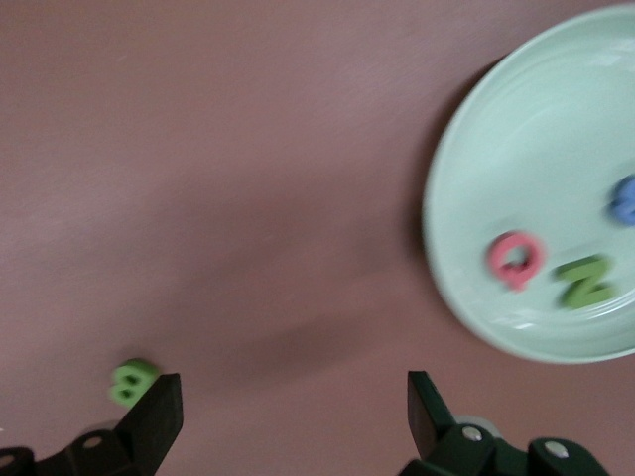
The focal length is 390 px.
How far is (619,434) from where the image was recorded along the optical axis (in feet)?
0.92

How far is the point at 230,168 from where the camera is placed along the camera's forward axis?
232 millimetres

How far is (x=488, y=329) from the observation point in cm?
23.3

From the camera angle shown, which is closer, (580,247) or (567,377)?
(580,247)

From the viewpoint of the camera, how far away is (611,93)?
0.22 m

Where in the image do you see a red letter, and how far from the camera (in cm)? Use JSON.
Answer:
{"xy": [516, 260], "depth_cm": 24.2}

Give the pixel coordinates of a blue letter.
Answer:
[625,198]

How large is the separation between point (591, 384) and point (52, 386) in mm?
383

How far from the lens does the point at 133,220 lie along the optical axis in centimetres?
23.9

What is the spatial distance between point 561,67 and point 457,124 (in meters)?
0.07

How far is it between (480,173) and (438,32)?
8.4 cm

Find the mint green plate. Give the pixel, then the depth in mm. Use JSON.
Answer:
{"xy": [526, 149], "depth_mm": 227}

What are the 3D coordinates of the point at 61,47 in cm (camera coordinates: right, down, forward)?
(-14.7, -10.9, 21.6)

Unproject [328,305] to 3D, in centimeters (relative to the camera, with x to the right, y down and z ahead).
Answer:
(0.6, 4.4, 25.4)

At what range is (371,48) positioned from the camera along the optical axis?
21.6cm

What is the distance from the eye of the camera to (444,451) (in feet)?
0.32

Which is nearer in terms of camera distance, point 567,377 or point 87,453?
point 87,453

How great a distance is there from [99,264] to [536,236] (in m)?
0.28

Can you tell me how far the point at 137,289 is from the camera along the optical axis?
251 mm

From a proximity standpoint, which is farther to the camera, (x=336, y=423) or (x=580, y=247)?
(x=336, y=423)
